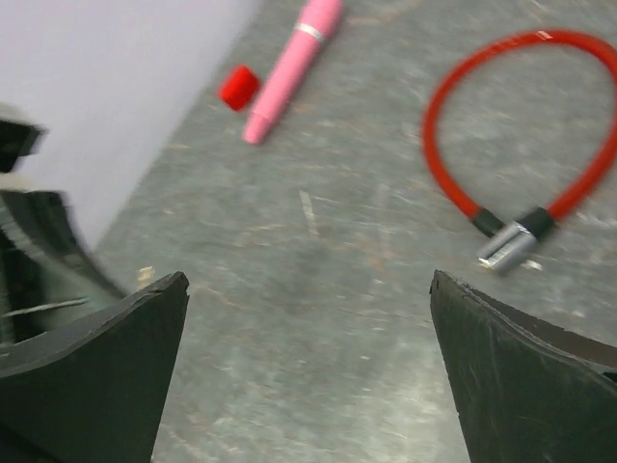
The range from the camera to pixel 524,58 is 40.0 cm.
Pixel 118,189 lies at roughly 74.1 cm from the camera.
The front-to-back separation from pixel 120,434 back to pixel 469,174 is 28.1 cm.
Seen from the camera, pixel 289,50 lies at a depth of 55.9 cm.
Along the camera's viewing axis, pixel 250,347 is 42.9 cm out.
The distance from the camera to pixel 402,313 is 35.8 cm.
